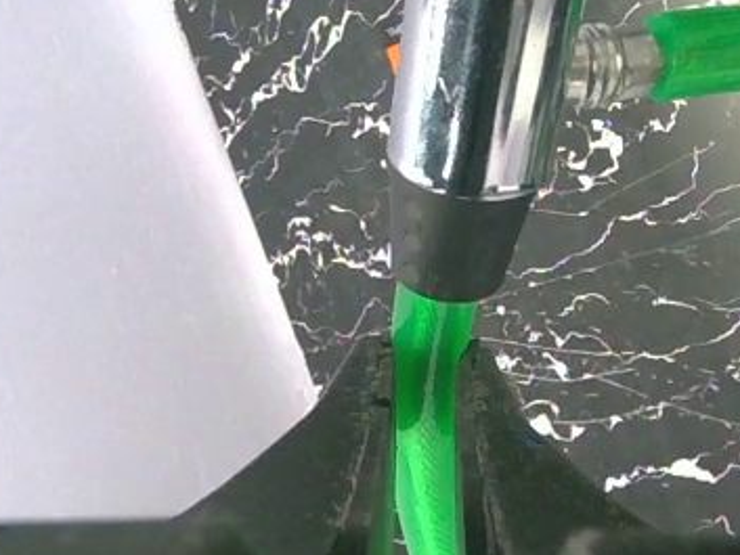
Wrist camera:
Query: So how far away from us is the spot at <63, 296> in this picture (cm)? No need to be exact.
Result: about 72 cm
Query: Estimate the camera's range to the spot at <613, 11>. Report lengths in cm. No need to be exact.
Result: about 46 cm
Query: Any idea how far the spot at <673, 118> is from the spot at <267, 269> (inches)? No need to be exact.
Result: about 17 in
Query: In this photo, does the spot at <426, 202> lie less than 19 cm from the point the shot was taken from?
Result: yes
